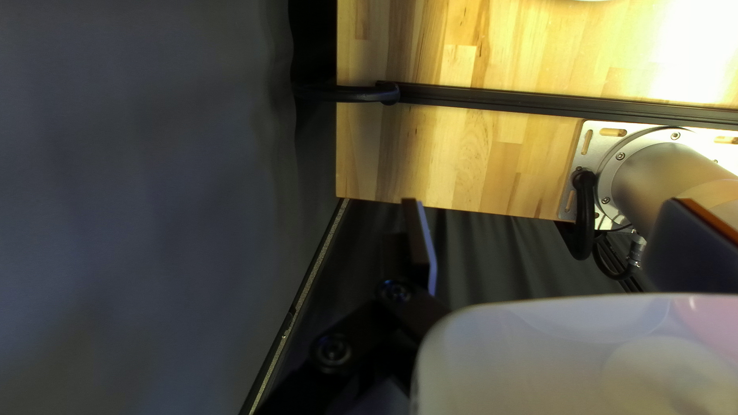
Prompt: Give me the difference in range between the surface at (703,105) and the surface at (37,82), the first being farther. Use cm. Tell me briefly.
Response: The surface at (703,105) is 19.5 cm farther back.

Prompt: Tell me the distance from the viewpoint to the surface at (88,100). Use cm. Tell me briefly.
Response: Around 27.7 cm.

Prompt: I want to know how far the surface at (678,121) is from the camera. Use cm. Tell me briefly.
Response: It's 43.5 cm away.

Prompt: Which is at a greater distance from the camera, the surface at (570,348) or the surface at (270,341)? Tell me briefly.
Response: That's the surface at (270,341).

